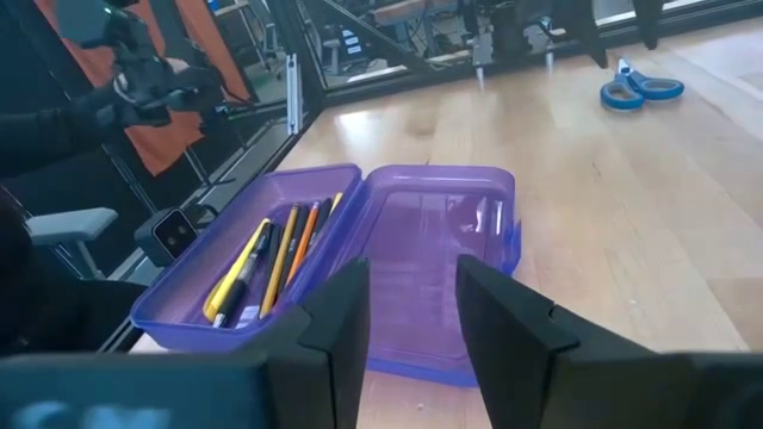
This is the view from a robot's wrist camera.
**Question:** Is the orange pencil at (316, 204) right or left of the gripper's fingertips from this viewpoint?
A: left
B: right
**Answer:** A: left

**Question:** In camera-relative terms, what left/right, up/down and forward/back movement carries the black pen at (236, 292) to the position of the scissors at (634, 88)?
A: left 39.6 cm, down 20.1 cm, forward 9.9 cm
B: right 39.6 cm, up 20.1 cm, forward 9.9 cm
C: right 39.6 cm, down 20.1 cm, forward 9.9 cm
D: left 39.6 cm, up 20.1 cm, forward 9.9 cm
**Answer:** B: right 39.6 cm, up 20.1 cm, forward 9.9 cm

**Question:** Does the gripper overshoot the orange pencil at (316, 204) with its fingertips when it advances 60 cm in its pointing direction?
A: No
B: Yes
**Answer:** B: Yes

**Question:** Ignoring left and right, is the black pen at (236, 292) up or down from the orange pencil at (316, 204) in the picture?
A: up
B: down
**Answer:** B: down

